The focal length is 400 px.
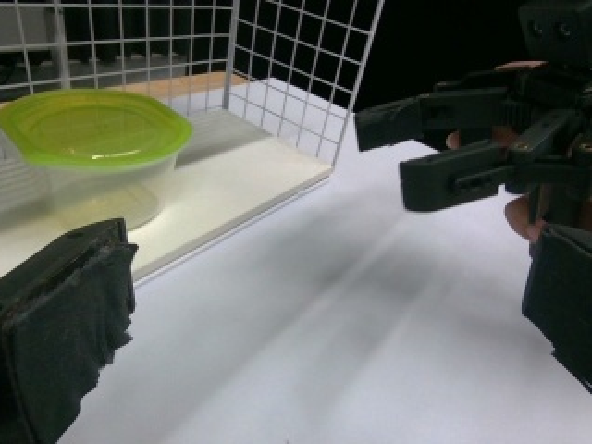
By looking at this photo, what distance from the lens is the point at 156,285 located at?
25.0 cm

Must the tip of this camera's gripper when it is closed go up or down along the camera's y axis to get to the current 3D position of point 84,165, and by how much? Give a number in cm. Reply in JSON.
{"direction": "up", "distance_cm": 3.6}

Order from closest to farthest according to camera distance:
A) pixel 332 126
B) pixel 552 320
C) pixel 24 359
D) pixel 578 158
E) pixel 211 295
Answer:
1. pixel 24 359
2. pixel 552 320
3. pixel 578 158
4. pixel 211 295
5. pixel 332 126

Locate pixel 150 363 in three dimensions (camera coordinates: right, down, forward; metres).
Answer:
(-0.076, 0.074, 0.207)

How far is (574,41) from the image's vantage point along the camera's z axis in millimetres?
175

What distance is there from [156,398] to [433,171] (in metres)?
0.168

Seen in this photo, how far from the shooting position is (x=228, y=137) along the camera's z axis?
40.1 cm

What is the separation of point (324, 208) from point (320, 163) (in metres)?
0.059

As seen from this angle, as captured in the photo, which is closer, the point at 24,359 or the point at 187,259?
the point at 24,359

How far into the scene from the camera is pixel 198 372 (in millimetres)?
209

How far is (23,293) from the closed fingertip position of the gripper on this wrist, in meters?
0.073

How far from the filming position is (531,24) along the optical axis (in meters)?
0.192

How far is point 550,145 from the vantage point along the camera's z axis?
0.572 ft

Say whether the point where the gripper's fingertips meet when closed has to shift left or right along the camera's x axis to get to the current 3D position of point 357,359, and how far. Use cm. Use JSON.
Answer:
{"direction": "right", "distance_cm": 2.8}

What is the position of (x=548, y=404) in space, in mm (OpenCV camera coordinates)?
(152, 110, 243)

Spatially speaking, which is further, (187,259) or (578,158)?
(187,259)

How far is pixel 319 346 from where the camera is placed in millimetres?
240

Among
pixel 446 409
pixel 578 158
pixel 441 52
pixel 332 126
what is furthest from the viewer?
pixel 441 52

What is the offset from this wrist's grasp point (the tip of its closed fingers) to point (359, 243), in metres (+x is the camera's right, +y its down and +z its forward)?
(0.044, 0.011, 0.221)

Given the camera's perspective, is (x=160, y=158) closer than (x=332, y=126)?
Yes

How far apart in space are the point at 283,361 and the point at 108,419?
92 mm

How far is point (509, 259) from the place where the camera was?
0.363 meters

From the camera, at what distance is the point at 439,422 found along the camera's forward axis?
0.217m

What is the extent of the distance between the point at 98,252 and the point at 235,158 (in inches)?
11.87

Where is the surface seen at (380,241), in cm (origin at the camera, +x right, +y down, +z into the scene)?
(7.1, 1.6, 34.1)

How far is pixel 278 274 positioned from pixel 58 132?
6.45 inches

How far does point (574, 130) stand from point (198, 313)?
21.4cm
